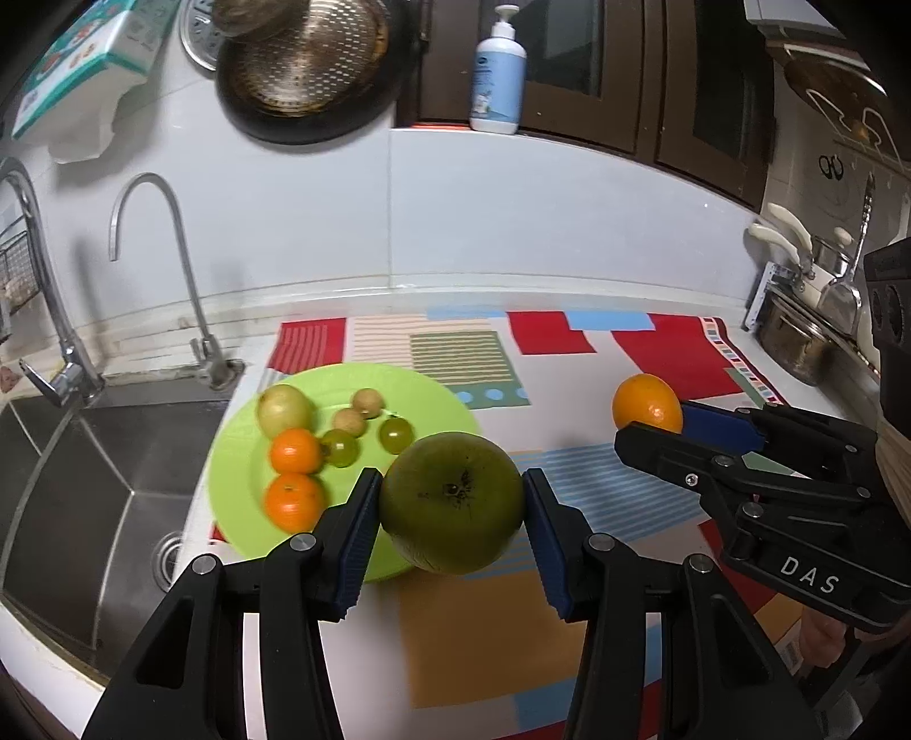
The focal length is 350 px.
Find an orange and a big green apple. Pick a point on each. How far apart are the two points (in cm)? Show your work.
Orange: at (648, 405), depth ≈ 13.0 cm
Big green apple: at (451, 502), depth ≈ 9.8 cm
Difference in the image plane ≈ 8.7 cm
Depth difference = 13.0 - 9.8 = 3.2 cm
Total distance = √(difference in the image plane² + depth difference²) = √(8.7² + 3.2²) = 9.3 cm
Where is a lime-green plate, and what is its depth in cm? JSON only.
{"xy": [251, 456], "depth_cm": 25.1}
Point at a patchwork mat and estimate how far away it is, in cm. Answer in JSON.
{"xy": [570, 365], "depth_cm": 39.9}
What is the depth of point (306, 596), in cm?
6.1
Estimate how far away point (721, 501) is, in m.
0.081
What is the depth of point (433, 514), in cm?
9.7
